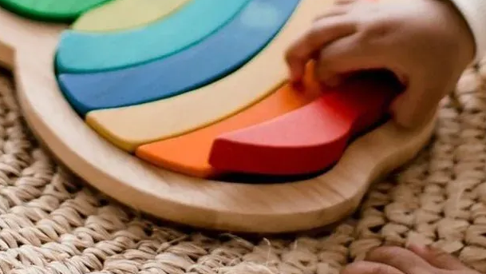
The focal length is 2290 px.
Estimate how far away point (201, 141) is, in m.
1.11
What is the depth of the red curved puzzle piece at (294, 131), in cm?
110.7
